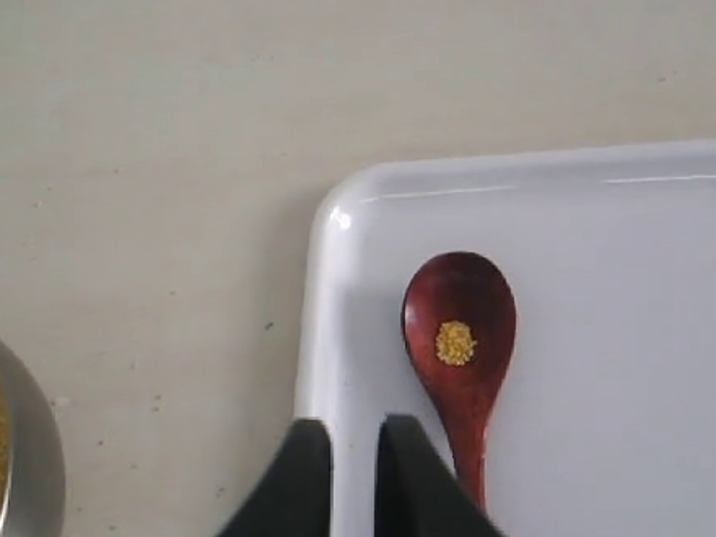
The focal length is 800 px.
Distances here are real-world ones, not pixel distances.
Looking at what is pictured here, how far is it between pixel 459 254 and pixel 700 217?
3.70 inches

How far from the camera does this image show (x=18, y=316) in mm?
346

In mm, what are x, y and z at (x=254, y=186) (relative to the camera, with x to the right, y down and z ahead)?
(-46, -37, 355)

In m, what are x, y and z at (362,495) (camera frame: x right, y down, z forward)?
(0.001, 0.080, 0.281)

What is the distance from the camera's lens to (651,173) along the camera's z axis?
12.47 inches

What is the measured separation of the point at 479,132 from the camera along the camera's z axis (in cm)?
34.6

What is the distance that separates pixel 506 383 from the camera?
291 mm

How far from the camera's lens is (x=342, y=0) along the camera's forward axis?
398 millimetres

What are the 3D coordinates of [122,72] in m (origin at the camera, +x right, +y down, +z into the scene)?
(-0.118, -0.098, 0.403)

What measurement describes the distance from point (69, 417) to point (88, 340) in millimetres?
33

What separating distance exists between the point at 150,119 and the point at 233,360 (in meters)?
0.14

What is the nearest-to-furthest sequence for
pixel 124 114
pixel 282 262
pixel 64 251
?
pixel 282 262
pixel 64 251
pixel 124 114

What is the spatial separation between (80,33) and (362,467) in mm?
279

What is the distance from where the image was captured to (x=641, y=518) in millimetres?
262

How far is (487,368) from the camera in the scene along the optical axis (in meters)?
0.28

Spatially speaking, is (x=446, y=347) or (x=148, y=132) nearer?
(x=446, y=347)

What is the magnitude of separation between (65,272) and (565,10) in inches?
9.98

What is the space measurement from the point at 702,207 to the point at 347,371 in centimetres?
15.0

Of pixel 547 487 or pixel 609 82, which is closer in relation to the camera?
pixel 547 487

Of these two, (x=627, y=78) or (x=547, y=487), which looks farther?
(x=627, y=78)

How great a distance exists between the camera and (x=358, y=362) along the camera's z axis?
305mm

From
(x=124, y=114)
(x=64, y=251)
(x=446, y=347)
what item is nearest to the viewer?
(x=446, y=347)

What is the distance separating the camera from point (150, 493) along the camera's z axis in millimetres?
298
